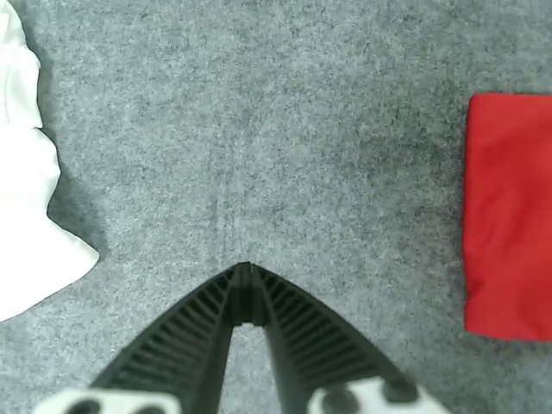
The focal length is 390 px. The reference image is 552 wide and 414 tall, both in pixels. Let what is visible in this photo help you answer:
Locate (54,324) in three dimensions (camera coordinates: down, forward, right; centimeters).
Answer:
(8.2, 27.4, -15.4)

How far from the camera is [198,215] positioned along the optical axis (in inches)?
10.38

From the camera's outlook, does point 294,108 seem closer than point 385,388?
No

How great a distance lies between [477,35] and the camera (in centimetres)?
24.8

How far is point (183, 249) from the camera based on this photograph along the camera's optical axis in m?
0.27

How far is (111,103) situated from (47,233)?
94 mm

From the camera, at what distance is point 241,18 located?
0.26 metres

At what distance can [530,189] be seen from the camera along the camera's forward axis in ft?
0.79

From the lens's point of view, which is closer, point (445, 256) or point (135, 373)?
point (135, 373)

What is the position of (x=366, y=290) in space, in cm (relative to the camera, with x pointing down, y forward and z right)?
(5.5, 25.7, 6.1)

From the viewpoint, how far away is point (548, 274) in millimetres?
239

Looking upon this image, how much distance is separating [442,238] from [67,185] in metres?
0.26

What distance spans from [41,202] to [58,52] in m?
0.11

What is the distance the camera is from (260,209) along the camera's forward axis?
0.854 feet

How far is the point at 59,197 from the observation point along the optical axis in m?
0.27

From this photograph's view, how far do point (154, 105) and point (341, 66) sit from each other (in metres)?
0.13

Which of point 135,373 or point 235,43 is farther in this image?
point 235,43

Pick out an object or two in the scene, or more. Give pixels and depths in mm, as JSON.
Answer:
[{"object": "white shirt", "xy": [26, 172], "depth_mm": 259}, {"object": "red shirt", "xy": [509, 216], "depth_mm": 243}]
